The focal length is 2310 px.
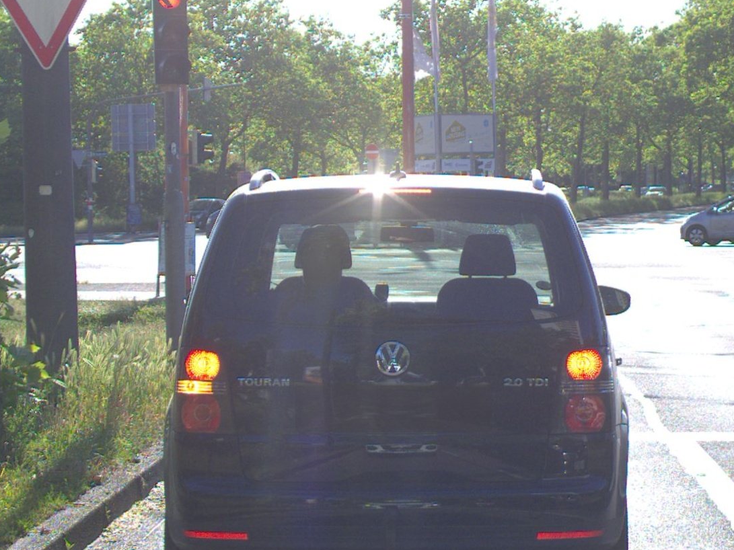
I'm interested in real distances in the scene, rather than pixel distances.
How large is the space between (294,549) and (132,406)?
5801 millimetres

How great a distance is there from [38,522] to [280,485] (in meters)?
2.25

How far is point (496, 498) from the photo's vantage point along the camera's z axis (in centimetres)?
795

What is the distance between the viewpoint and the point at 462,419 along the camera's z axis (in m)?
8.02

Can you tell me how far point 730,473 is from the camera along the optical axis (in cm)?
1292

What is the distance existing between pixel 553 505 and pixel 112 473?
3986mm

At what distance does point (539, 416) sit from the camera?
7954 mm

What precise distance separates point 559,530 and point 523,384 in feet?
1.68

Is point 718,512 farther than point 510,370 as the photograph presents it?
Yes

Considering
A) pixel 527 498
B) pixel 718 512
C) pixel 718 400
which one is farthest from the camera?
pixel 718 400

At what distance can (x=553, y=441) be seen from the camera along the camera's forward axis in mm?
7934

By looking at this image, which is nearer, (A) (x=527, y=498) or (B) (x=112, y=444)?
(A) (x=527, y=498)

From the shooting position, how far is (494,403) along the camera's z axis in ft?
26.6

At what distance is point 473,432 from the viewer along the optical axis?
26.4 feet

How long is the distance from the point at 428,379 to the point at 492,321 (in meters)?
0.31

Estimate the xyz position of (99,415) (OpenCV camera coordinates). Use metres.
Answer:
(-1.55, 0.81, 13.45)

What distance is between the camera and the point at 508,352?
8.04 meters

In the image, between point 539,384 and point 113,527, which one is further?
point 113,527

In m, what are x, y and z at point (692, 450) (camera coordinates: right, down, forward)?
(2.03, 1.09, 14.34)

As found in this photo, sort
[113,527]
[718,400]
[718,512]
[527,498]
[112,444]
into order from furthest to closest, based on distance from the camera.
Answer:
1. [718,400]
2. [112,444]
3. [718,512]
4. [113,527]
5. [527,498]

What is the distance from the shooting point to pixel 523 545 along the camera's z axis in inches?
317

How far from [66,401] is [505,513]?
6.28 meters

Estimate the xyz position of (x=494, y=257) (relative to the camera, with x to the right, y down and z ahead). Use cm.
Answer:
(45, -6, 815)
